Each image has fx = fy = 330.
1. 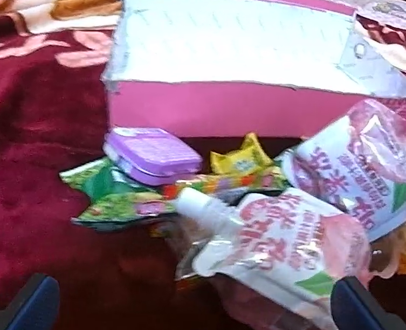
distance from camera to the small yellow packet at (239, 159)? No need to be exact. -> Around 9 in.
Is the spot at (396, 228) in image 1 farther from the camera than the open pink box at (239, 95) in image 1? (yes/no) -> No.
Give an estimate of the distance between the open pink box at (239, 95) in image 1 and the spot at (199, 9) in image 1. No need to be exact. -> Around 7 in.
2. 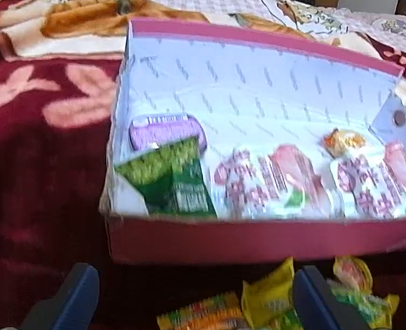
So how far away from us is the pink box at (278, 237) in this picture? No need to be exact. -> Around 7 in.
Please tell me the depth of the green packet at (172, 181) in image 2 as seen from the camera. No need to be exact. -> Around 7 in.
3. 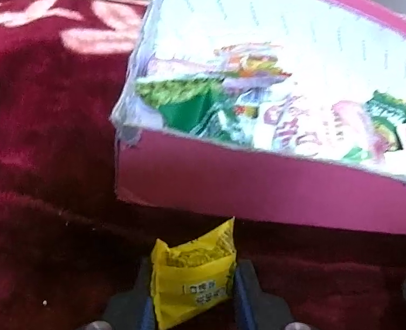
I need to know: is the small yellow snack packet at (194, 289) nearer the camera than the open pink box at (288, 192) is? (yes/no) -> Yes.
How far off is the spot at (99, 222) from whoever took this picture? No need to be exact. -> Around 5 in.
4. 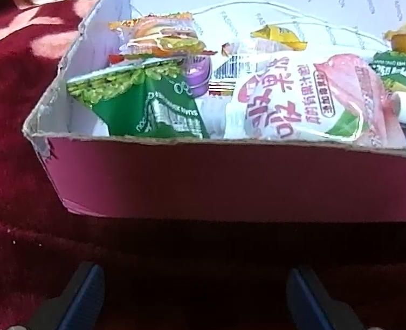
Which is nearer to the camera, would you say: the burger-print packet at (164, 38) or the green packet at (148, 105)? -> The green packet.
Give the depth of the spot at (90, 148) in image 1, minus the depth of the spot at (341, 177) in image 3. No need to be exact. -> 4 in.
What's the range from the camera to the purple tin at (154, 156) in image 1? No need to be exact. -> Around 7 in.
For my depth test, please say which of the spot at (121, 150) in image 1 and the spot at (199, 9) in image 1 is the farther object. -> The spot at (199, 9) in image 1.
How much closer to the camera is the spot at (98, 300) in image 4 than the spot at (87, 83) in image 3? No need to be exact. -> 4 in.
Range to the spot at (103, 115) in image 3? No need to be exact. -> Around 7 in.
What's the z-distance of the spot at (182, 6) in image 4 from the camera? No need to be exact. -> Around 9 in.
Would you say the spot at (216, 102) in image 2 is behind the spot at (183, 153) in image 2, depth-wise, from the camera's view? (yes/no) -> Yes.
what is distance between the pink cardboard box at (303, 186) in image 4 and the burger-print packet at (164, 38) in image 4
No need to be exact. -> Around 4 in.
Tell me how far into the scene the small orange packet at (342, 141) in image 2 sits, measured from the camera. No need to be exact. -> Around 11 in.
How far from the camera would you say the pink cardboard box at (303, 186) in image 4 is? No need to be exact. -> Around 4 in.
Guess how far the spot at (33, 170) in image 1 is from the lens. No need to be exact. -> Around 8 in.
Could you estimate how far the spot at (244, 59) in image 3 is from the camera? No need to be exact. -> Around 7 in.
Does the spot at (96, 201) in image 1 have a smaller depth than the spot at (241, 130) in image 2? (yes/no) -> Yes.
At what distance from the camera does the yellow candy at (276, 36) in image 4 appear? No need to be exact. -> Around 8 in.
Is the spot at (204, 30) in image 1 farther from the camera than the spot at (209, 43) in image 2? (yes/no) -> Yes.
